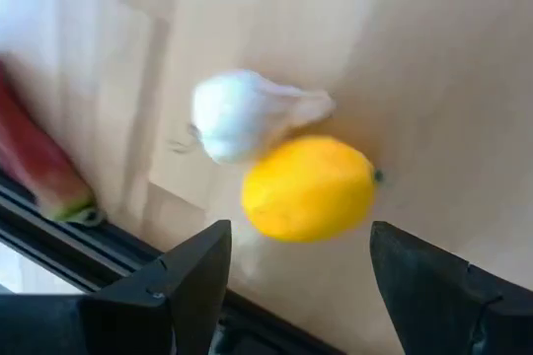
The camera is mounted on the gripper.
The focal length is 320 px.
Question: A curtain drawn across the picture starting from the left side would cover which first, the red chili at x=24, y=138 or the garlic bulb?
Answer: The red chili

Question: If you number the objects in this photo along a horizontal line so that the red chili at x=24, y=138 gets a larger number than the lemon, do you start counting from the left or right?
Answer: Right

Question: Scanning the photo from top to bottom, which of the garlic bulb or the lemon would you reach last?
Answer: The lemon

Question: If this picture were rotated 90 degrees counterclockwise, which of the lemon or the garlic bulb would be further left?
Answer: The garlic bulb

